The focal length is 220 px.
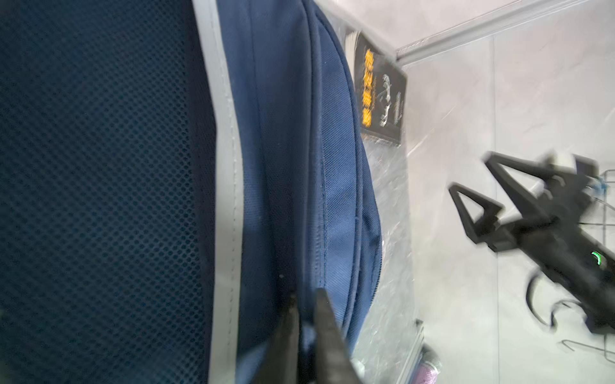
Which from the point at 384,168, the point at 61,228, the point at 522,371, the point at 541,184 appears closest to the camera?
the point at 61,228

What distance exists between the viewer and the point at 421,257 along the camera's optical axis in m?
0.639

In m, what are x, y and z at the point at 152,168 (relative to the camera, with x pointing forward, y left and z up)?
(0.079, 0.057, 0.005)

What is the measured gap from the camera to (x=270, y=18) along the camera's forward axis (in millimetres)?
102

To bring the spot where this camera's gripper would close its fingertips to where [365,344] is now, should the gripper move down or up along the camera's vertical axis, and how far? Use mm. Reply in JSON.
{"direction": "down", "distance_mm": 218}

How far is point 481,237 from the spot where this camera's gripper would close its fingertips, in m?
0.321

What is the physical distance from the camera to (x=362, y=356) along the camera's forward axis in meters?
0.373

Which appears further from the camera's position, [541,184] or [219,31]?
[541,184]

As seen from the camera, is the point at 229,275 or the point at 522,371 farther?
the point at 522,371

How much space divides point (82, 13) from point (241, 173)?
0.071 metres

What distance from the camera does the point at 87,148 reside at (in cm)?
6.9

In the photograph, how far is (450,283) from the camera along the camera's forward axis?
0.598m

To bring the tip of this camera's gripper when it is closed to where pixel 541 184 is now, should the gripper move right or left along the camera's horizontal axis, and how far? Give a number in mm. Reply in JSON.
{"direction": "right", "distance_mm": 265}

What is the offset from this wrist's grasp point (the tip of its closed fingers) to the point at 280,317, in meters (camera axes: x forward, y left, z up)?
(-0.012, 0.009, 0.003)

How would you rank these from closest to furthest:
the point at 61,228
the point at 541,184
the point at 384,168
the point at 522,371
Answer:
the point at 61,228 → the point at 541,184 → the point at 384,168 → the point at 522,371

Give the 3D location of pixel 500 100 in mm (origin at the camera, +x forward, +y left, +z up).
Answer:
(493, -445, 179)

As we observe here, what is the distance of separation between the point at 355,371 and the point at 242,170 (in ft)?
0.242

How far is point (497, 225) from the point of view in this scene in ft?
0.944

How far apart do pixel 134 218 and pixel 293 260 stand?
6.2 centimetres

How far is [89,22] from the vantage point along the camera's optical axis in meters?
0.072

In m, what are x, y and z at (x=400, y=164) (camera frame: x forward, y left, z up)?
(0.537, -0.233, 0.046)

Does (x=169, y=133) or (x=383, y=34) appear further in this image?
(x=383, y=34)

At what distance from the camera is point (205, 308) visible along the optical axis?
0.290 feet

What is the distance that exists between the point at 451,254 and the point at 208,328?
677mm

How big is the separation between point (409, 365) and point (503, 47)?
751mm

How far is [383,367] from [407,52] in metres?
0.692

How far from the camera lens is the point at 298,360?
0.243 feet
